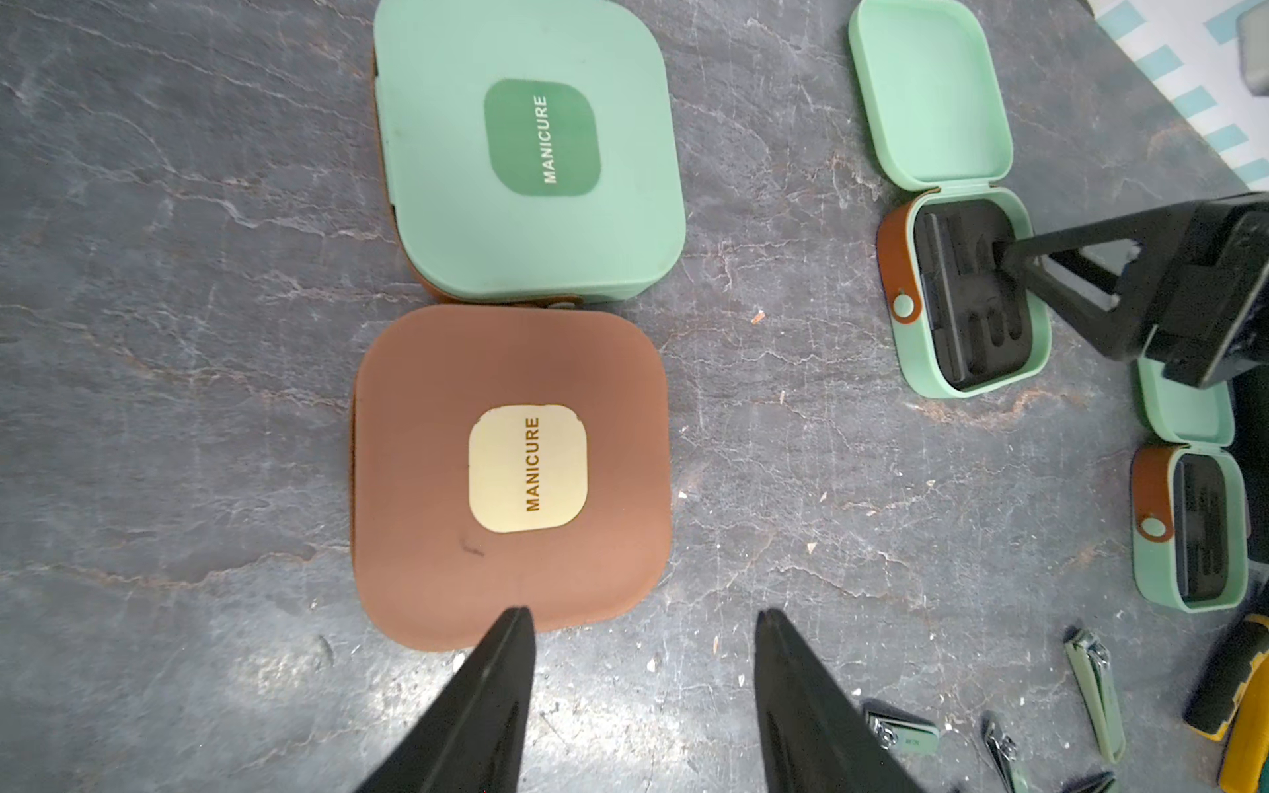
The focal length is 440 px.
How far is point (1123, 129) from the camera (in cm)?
35.2
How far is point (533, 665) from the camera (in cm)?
9.8
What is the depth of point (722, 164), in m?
0.221
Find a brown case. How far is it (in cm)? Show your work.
Pixel: (512, 473)
Opposite edges: (351, 477), (669, 477)
Apparent size = 669 - 351 = 318 px
True size ≈ 10.5 cm
Distance from the camera = focal length * true size / apparent size = 440 * 10.5 / 318 = 14.5 cm
